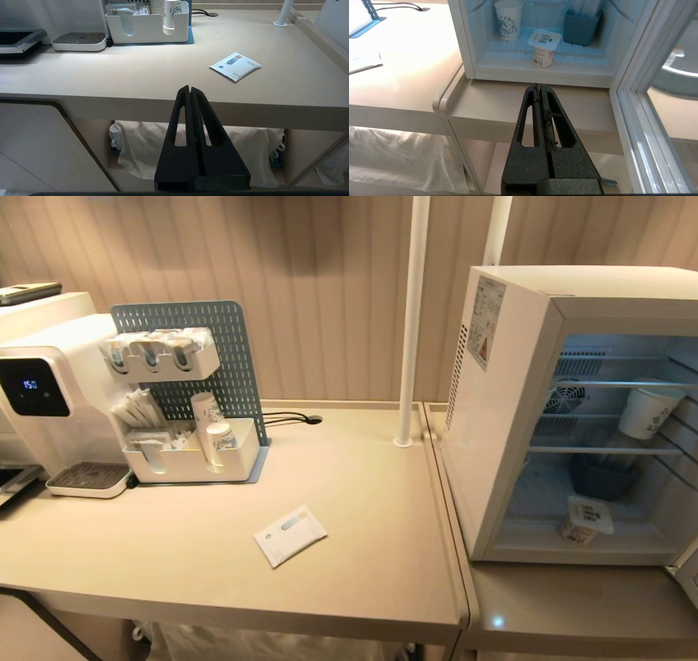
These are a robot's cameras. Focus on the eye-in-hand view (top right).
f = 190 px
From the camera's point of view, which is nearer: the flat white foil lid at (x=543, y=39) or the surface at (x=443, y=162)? flat white foil lid at (x=543, y=39)
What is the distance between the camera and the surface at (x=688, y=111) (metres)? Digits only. 0.409
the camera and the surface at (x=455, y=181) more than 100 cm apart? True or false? false
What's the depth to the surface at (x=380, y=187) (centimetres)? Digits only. 82.3
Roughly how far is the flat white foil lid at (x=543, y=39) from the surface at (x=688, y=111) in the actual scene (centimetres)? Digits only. 36.1
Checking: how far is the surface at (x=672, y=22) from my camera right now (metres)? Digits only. 0.259
